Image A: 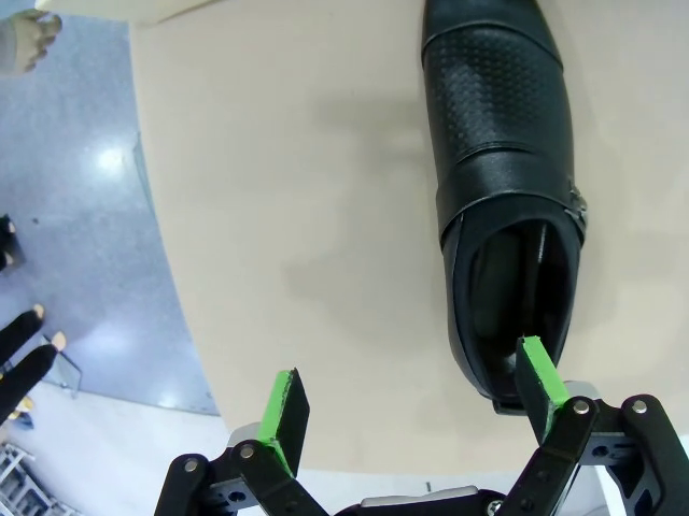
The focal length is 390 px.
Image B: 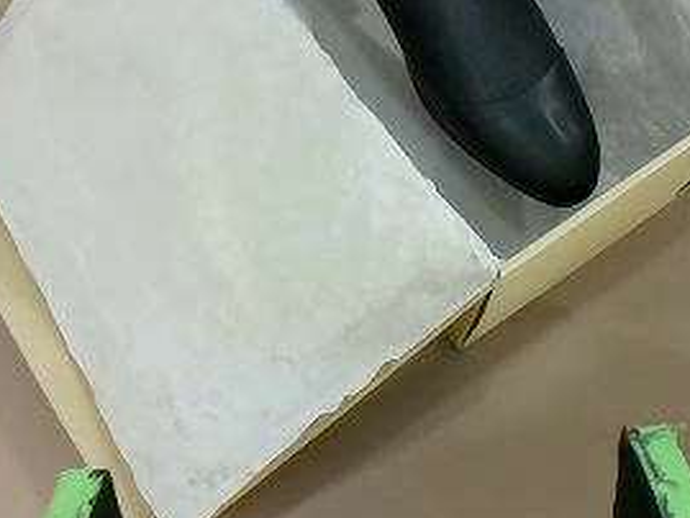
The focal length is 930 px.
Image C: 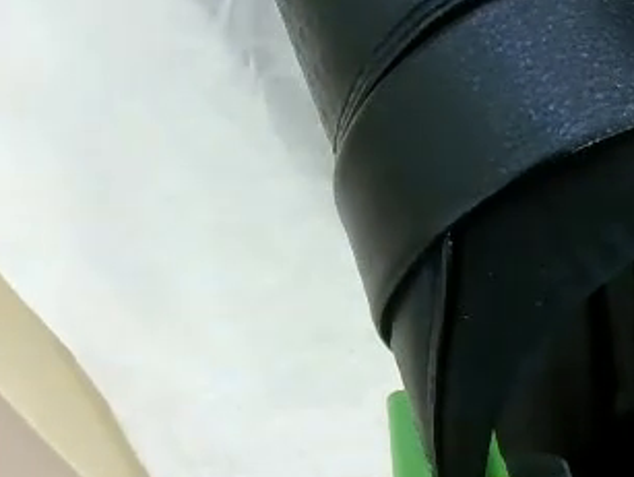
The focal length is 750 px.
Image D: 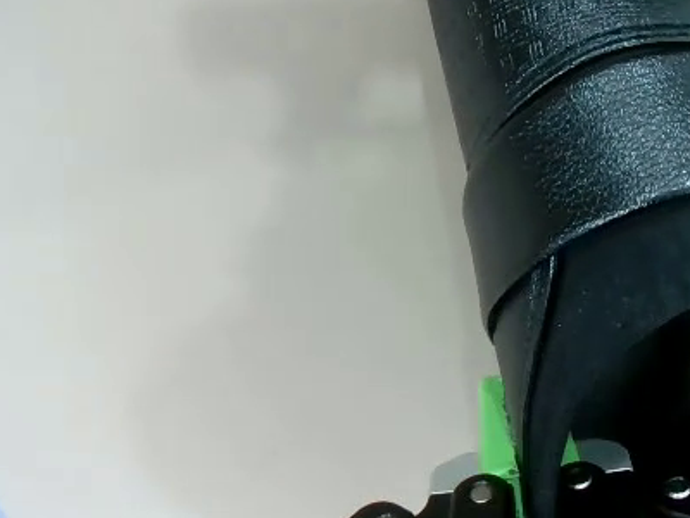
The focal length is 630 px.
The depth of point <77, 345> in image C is 36 cm.
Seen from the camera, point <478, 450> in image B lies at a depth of 50 cm.
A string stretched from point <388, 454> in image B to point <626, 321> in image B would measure 16 cm.
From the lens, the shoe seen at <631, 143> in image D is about 8 cm away.
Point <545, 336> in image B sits 52 cm from the camera.
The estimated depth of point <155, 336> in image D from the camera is 20 cm.
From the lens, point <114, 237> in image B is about 50 cm away.
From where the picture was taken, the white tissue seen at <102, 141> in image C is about 26 cm away.
